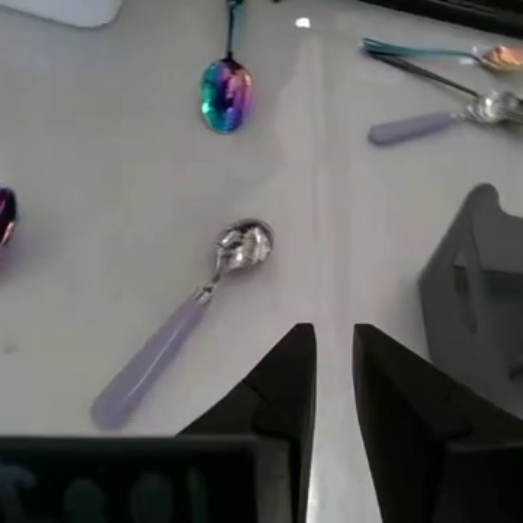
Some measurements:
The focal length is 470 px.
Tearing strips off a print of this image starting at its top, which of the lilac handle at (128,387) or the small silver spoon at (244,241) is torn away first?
The small silver spoon.

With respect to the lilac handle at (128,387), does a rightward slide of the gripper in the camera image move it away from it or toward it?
Away from it.

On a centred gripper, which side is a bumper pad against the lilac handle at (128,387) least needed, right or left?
Right.

